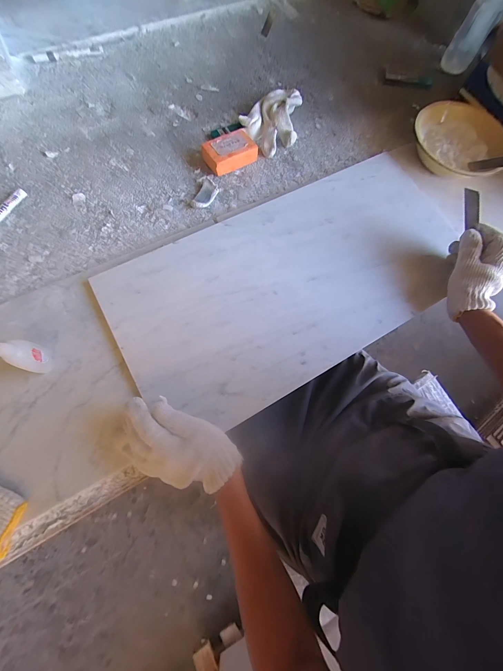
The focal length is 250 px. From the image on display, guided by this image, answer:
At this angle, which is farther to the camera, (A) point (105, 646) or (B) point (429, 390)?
(A) point (105, 646)

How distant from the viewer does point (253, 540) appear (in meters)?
0.282

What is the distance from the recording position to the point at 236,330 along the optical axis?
0.394m

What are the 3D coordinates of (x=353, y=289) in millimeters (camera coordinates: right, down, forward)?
(170, -77, 423)

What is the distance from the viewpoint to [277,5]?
0.697 metres

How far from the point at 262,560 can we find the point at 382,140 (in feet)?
2.460

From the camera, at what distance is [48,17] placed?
612mm

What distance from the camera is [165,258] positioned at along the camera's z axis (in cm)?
41.1

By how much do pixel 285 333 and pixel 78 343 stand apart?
0.313 meters

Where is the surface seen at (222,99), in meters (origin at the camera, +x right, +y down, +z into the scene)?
(-0.065, -0.526, 0.566)

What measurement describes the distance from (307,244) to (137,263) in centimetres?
28.3

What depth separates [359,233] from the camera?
45.1 centimetres

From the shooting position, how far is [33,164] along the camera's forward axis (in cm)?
48.1

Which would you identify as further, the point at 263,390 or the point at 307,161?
the point at 307,161

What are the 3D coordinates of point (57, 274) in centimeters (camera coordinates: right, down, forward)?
(-32.1, -10.1, 42.0)

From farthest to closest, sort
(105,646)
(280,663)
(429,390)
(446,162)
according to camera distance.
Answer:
(105,646), (429,390), (446,162), (280,663)

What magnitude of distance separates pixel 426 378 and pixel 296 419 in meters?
0.342

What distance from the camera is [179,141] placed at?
0.518 m

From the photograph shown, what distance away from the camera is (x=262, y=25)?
25.86 inches

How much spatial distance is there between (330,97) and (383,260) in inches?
16.67

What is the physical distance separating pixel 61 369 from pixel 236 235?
1.106ft

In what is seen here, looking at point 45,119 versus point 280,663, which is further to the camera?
point 45,119

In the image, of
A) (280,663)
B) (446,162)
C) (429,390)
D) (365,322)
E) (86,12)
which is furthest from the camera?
(86,12)
